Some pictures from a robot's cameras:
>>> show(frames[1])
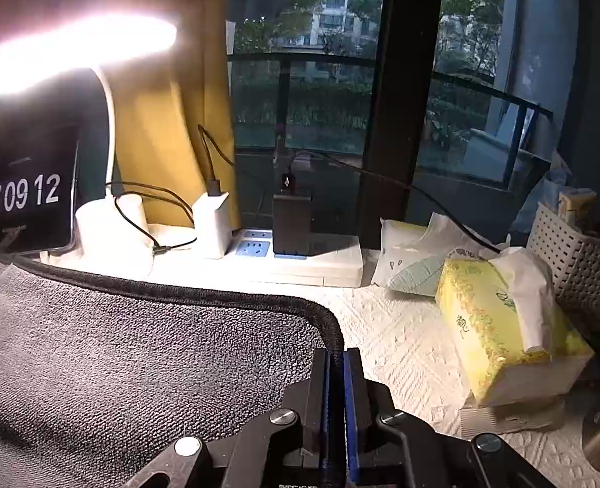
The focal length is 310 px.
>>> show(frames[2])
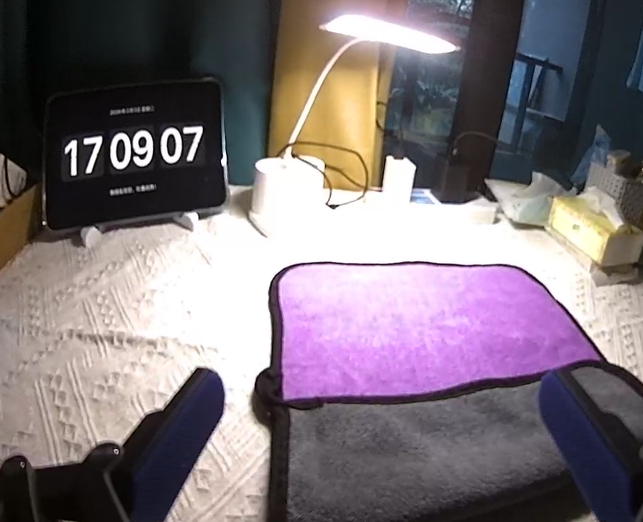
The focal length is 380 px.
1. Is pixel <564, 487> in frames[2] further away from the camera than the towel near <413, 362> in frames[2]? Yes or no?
no
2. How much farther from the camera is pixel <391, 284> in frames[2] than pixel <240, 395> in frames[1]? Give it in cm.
26.2cm
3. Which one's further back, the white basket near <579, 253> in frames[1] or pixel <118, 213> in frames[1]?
pixel <118, 213> in frames[1]
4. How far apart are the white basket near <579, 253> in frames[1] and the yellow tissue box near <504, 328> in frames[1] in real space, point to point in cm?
around 16.2cm
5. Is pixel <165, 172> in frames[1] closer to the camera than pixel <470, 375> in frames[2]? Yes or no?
no
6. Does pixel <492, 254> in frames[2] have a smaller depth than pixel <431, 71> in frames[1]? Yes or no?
no
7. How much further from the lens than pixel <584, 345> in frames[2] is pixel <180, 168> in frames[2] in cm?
around 15.9cm
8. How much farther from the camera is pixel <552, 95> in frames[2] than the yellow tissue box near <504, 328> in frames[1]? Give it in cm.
180.3cm
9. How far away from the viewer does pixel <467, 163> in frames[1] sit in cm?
around 196.8cm
